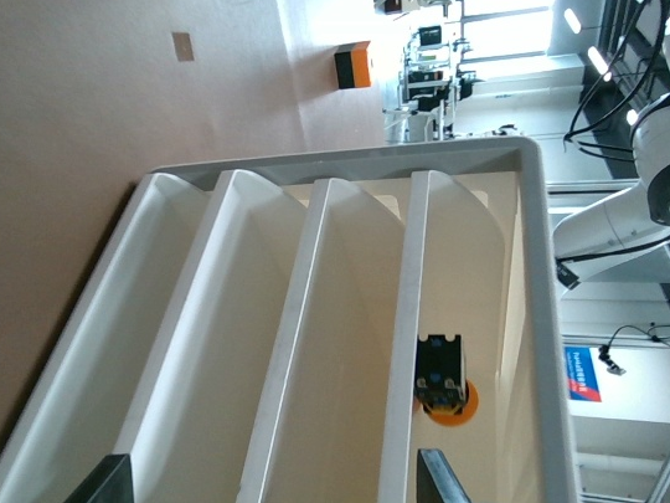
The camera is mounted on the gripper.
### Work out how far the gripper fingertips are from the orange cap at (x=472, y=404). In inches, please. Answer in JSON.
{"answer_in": 7.8}

